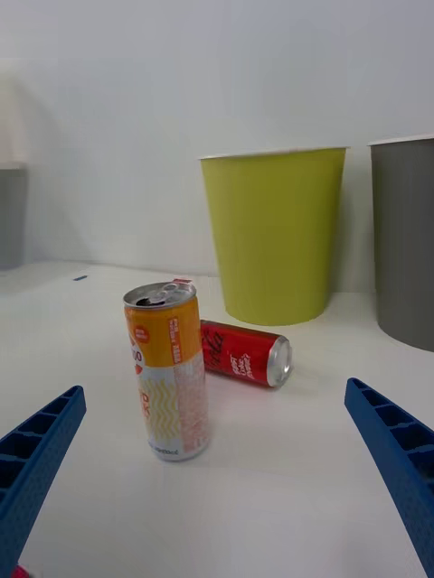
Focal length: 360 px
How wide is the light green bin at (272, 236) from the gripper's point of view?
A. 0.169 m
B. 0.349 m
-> A. 0.169 m
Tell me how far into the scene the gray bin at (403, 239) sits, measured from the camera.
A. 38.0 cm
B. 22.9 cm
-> A. 38.0 cm
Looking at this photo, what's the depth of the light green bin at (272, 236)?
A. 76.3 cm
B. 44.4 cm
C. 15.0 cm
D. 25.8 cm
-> B. 44.4 cm
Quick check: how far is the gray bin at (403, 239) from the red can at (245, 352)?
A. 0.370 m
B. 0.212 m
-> B. 0.212 m
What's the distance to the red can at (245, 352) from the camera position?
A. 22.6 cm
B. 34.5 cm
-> B. 34.5 cm
